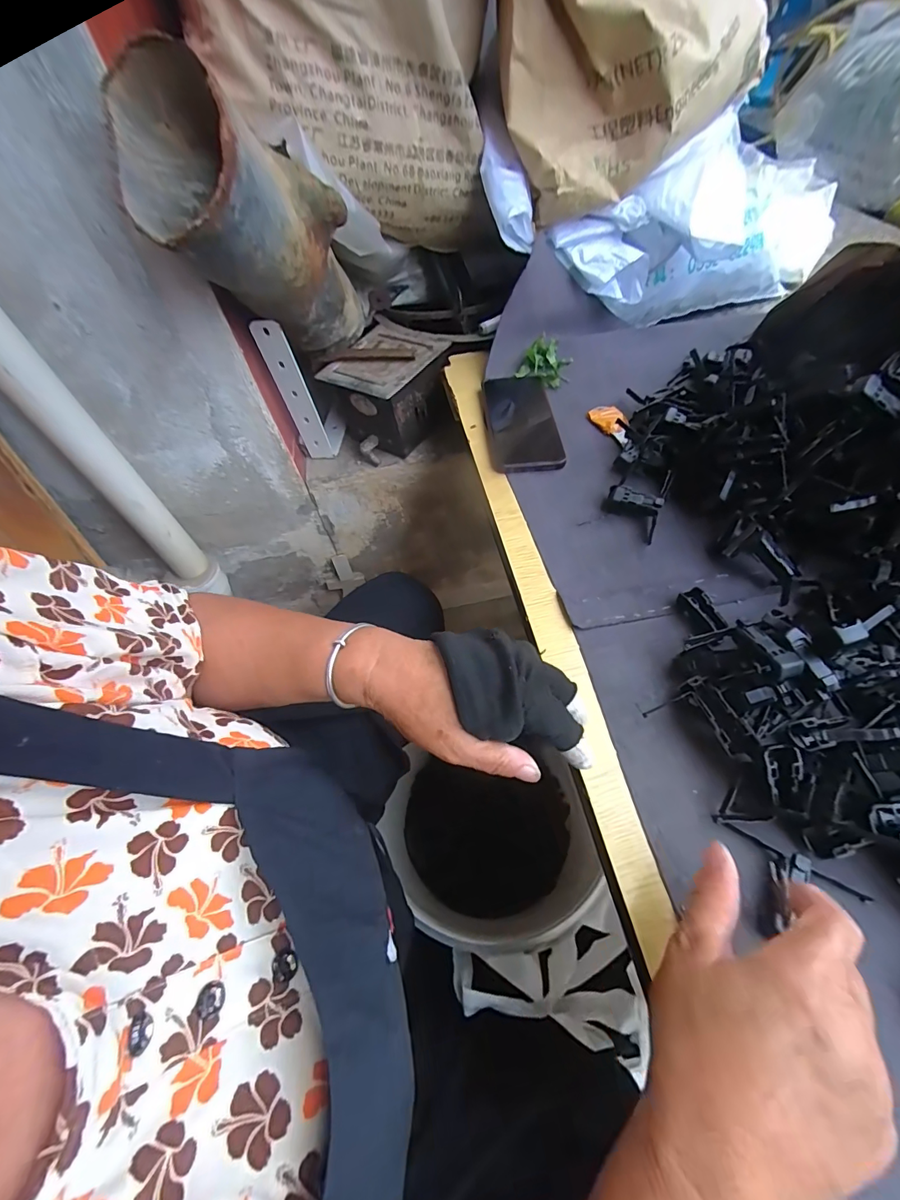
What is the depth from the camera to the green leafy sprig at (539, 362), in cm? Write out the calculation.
Edge pixels: (554, 339), (538, 380)
Physical size parallel to the image plane ≈ 5.8 cm
Apparent size = √((554 - 538)² + (380 - 339)²) = 44 px
Focal length ≈ 440 px
Depth = focal length · physical size / apparent size = 440 · 5.8 / 44 = 58.0 cm
